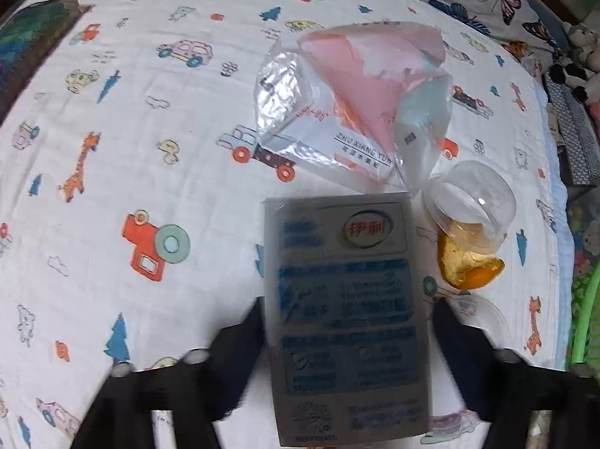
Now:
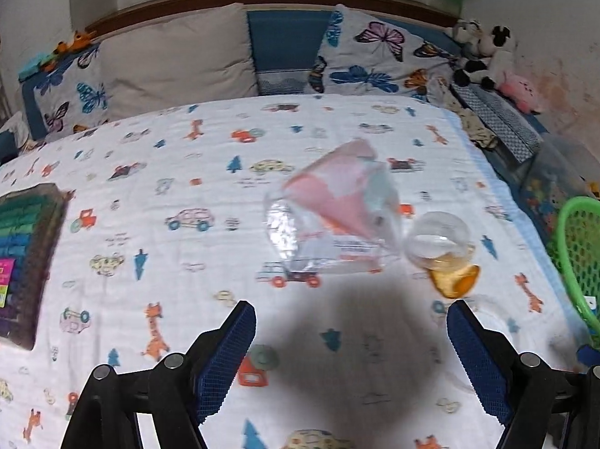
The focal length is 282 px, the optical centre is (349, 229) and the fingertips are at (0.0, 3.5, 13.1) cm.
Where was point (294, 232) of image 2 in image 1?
[290, 98]
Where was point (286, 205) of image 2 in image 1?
[297, 61]
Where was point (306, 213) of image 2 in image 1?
[318, 84]
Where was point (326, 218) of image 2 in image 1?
[340, 101]
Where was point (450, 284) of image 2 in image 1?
[458, 265]
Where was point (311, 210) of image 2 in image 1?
[327, 81]
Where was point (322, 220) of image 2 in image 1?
[335, 101]
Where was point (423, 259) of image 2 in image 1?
[441, 215]
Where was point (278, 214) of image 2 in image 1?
[280, 69]
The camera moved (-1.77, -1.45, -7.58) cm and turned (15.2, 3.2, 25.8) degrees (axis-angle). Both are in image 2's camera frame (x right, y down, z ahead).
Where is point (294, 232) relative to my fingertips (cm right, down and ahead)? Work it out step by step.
Match in image 1: (290, 98)
Lens distortion: too large to triangulate
Depth by eye ≈ 23.9 cm
Right of the camera = (x - centre x) · depth / focal length = (294 - 349) · 23.9 / 282 = -4.7 cm
Down from the camera = (y - centre y) · depth / focal length = (232 - 229) · 23.9 / 282 = 0.3 cm
From the fingertips = (right, down, depth) - fingertips = (-4.7, 0.3, 23.9) - (0.0, 3.5, 13.1) = (-4.7, -3.2, 10.8) cm
Would closing now pinch that exact spot? no
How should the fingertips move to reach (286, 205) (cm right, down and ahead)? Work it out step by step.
Match in image 1: (297, 61)
Lens distortion: too large to triangulate
Depth by eye ≈ 23.6 cm
Right of the camera = (x - centre x) · depth / focal length = (286 - 349) · 23.6 / 282 = -5.3 cm
Down from the camera = (y - centre y) · depth / focal length = (205 - 229) · 23.6 / 282 = -2.0 cm
From the fingertips = (right, down, depth) - fingertips = (-5.3, -2.0, 23.6) - (0.0, 3.5, 13.1) = (-5.3, -5.5, 10.5) cm
Would closing now pinch that exact spot? no
